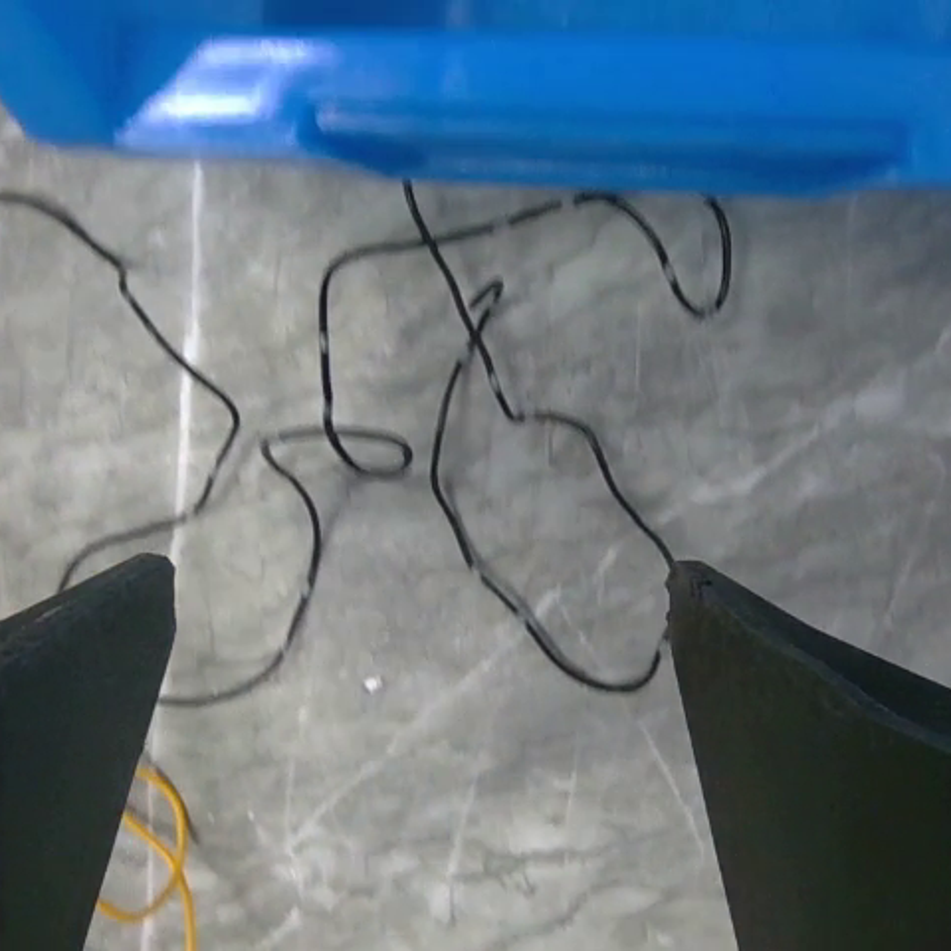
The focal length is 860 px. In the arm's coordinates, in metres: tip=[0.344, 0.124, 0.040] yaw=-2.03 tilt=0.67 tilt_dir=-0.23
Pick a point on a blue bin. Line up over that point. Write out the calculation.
Blue bin: pixel (787, 98)
Where the gripper would land: (450, 529)
Gap right in the picture ~ 0.051 m
Gap up in the picture ~ 0.072 m
Picture right, in the arm's axes = (cos(yaw), sin(yaw)) = (cos(-2.03), sin(-2.03)) = (-0.443, -0.896)
Picture up, in the arm's axes = (-sin(yaw), cos(yaw)) = (0.896, -0.443)
Move = gap right * picture right + gap up * picture up = 0.051 * (-0.443, -0.896) + 0.072 * (0.896, -0.443) = (0.042, -0.078) m
Target = tip + move = (0.344, 0.124) + (0.042, -0.078) = (0.386, 0.046) m
Distance to move = sqrt(0.042**2 + (-0.078)**2) = 0.089 m
Lined up before moving (within 0.02 m)? 0.089 >= 0.02, so no
